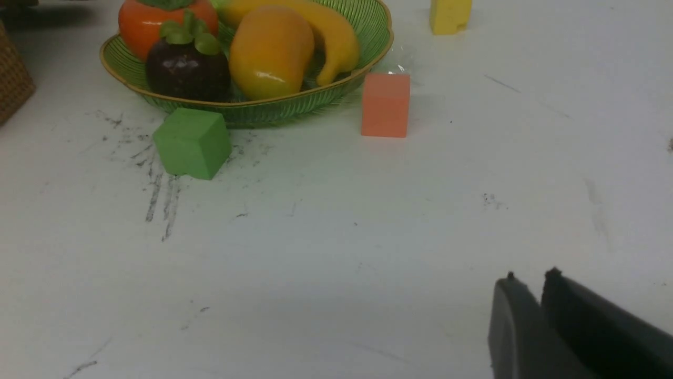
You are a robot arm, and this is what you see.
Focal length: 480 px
Tell me the distance between the camera and the plate at pixel (295, 100). In centimetres, please.
Answer:
34.4 centimeters
How far away does pixel (541, 60) sit from the point where this was shot? In centimetres, please.
Answer:
44.0 centimeters
farther from camera: pixel (359, 117) than pixel (102, 220)?
Answer:
yep
What's the range from the camera to pixel (541, 170)? In centimetres, please.
Answer:
32.7 centimeters
Compute the depth of pixel (228, 311) in camera coordinates. In centimetres, please.
Answer:
25.3 centimeters
